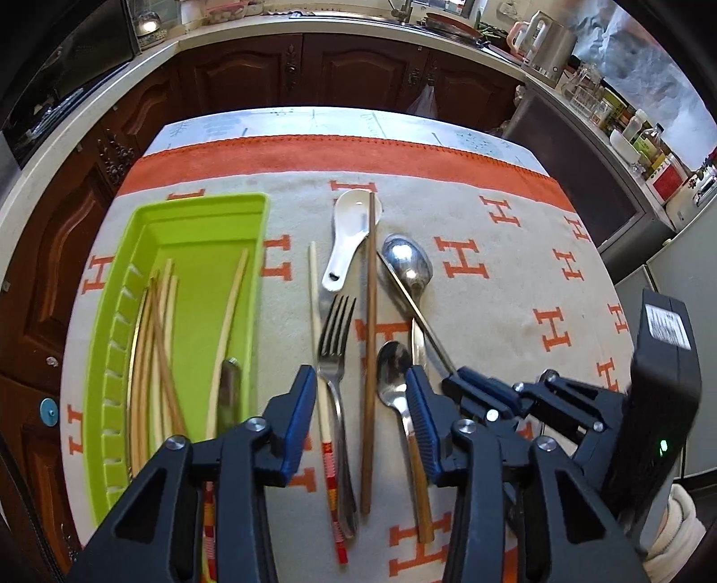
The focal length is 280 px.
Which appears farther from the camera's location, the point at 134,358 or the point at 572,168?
the point at 572,168

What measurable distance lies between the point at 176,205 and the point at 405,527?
11.29 inches

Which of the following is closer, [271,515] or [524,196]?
[271,515]

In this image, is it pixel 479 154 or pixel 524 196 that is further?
pixel 479 154

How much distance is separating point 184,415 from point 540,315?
0.32m

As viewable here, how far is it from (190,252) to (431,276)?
201mm

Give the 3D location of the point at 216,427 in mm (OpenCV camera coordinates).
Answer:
(-87, 77, 143)

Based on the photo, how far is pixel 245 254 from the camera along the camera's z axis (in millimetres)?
203

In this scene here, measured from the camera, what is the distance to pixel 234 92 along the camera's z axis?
0.57 metres

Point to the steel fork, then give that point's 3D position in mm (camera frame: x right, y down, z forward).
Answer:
(334, 341), at (-15, 25, 183)

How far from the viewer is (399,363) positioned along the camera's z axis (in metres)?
0.18

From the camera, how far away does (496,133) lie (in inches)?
31.60

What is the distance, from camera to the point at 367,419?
0.17 metres

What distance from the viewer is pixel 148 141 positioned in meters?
0.41

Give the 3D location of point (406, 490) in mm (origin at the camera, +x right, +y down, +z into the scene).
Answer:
(33, 125, 152)

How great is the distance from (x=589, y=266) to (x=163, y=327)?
1.614ft

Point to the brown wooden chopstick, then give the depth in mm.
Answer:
[370,341], 188 mm

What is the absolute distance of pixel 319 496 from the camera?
0.14 meters

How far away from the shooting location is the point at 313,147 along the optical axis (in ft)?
0.92
